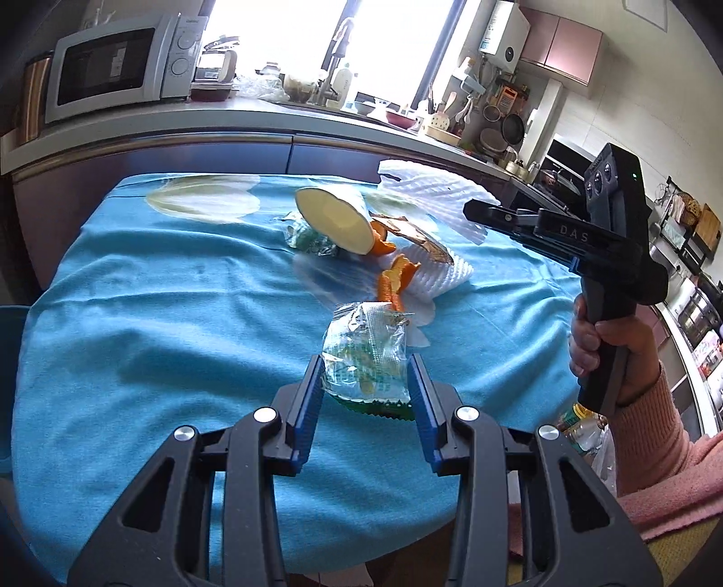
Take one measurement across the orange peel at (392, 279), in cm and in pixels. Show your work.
True size ≈ 2.9 cm
Opposite edges: (379, 275), (408, 285)
Apparent size = √((408 − 379)² + (285 − 275)²) = 31 px
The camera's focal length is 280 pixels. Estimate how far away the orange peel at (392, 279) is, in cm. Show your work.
Distance = focal length × true size ÷ apparent size = 280 × 2.9 ÷ 31 = 26.2 cm
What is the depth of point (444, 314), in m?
0.269
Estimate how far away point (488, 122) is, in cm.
166.7
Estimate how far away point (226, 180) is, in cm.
33.3
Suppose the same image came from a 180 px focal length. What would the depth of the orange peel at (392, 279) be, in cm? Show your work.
Distance = focal length × true size ÷ apparent size = 180 × 2.9 ÷ 31 = 16.8 cm
